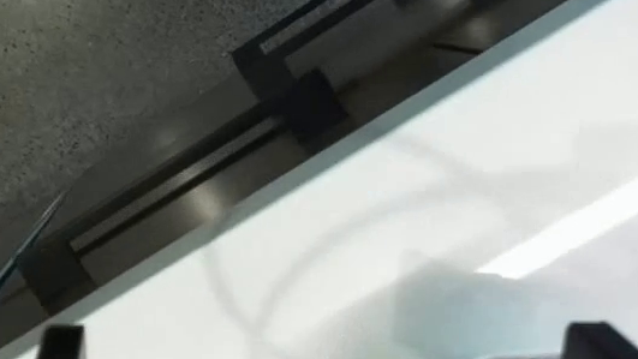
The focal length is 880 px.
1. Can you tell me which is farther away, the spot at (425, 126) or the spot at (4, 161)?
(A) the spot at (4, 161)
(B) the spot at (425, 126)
(A) the spot at (4, 161)
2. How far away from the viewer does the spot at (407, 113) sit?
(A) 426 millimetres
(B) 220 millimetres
(A) 426 millimetres
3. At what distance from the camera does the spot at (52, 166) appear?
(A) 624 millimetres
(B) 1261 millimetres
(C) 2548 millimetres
(B) 1261 millimetres
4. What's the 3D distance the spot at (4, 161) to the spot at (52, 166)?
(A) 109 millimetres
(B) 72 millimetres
(B) 72 millimetres
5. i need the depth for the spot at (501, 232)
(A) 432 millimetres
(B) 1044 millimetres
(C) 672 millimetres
(A) 432 millimetres
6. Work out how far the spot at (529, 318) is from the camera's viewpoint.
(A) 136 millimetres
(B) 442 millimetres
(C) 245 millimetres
(B) 442 millimetres
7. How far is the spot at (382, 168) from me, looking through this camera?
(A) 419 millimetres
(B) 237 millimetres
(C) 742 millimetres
(A) 419 millimetres
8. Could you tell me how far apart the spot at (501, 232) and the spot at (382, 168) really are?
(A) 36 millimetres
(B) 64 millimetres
(B) 64 millimetres
